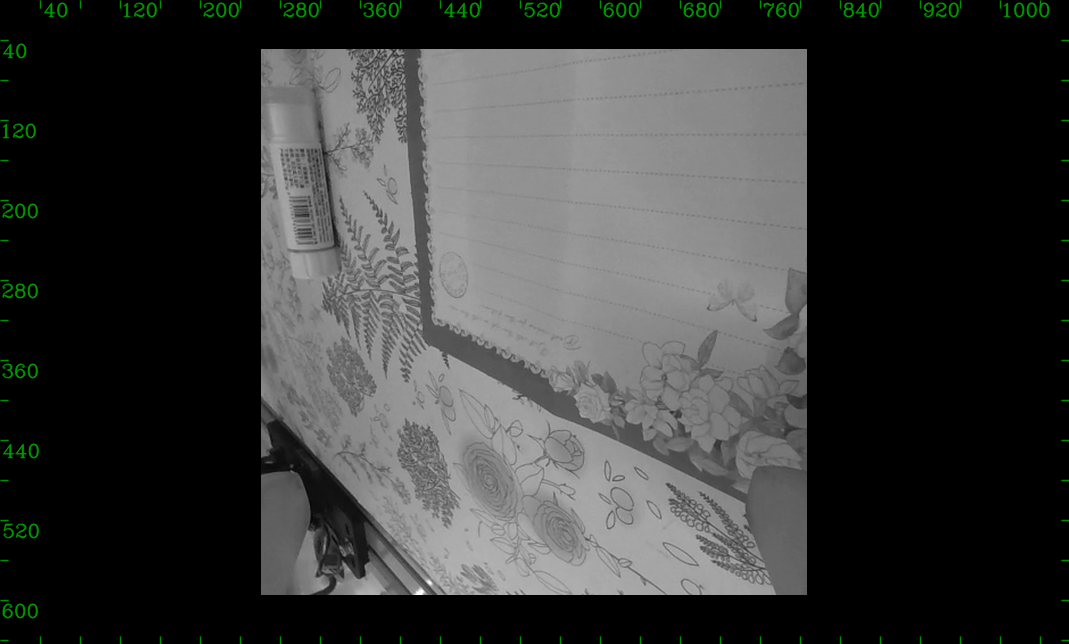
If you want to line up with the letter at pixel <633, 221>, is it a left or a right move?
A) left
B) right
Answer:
B
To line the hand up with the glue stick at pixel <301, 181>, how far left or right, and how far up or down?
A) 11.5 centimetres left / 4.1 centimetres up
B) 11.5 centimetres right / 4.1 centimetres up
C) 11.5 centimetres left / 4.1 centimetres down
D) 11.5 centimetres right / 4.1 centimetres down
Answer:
A
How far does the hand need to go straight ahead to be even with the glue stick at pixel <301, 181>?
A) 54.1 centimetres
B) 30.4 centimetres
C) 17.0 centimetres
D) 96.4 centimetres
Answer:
C
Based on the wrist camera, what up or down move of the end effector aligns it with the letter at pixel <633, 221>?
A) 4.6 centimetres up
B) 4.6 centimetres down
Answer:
A
